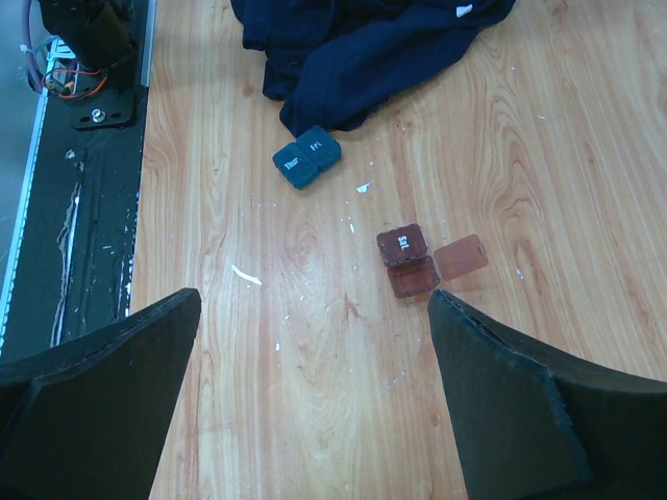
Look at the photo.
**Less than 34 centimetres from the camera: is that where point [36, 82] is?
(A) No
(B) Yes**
(A)

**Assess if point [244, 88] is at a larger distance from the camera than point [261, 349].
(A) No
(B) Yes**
(B)

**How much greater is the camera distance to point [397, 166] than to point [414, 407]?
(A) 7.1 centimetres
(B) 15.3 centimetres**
(A)

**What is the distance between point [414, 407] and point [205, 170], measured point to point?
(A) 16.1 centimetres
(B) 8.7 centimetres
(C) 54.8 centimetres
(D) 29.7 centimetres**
(D)

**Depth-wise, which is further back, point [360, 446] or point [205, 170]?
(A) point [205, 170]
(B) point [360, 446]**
(A)

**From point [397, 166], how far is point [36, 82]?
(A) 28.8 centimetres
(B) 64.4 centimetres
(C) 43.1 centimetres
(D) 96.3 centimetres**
(C)

